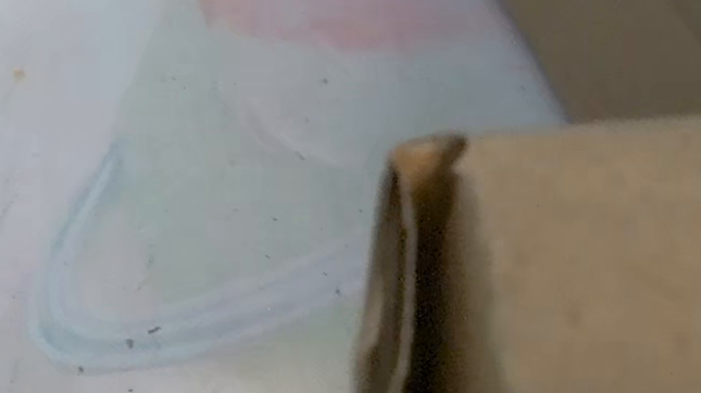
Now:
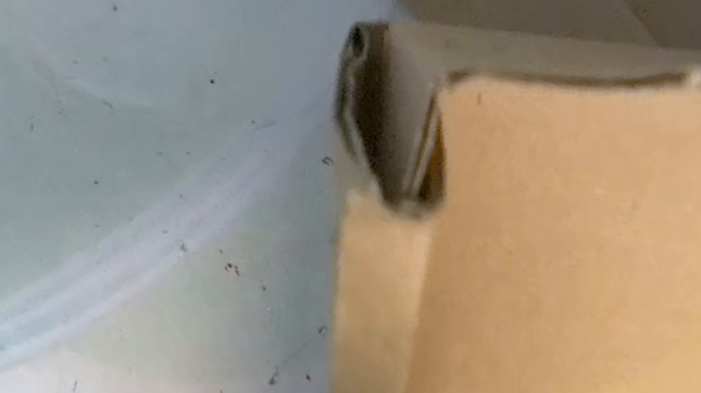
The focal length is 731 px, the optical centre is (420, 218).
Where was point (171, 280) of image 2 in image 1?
[320, 318]
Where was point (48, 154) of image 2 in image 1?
[240, 188]
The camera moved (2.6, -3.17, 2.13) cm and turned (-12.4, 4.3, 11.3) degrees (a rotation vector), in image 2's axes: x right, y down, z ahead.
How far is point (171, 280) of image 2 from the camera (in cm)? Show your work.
In image 1: (320, 318)
Lens distortion: small
Without the rotation = (320, 318) rotated by (12.4, -4.3, -11.3) degrees = (271, 183)
Shift in x = 271 - 171 = 100 px
Pixels from centre = 271 - 420 = -149 px
Depth = (focal length * move right - pixels from centre * move ahead) / shift = (731 * 2.6 - (-149) * 2.13) / 100 = (1900.6 - (-317.37)) / 100 = 2217.97 / 100 = 22.2 cm
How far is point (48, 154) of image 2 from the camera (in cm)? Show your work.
In image 1: (240, 188)
Lens distortion: small
Without the rotation = (240, 188) rotated by (12.4, -4.3, -11.3) degrees = (156, 68)
Shift in x = 156 - 48 = 108 px
Pixels from centre = 156 - 420 = -264 px
Depth = (focal length * move right - pixels from centre * move ahead) / shift = (731 * 2.6 - (-264) * 2.13) / 108 = (1900.6 - (-562.32)) / 108 = 2462.92 / 108 = 22.8 cm
